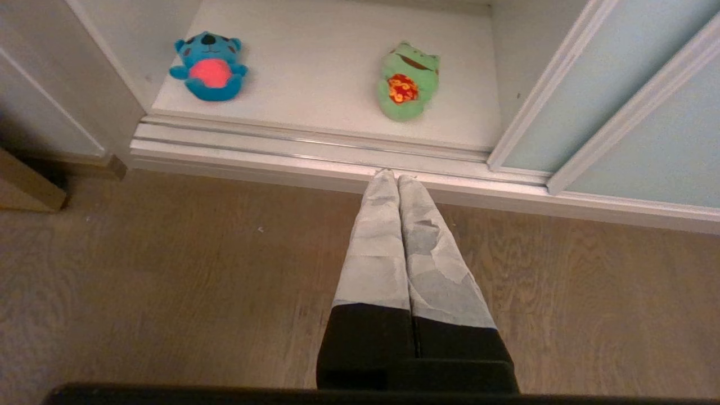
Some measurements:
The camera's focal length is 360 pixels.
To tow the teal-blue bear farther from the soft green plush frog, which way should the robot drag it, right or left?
left

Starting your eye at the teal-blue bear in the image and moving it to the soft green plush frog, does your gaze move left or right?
right

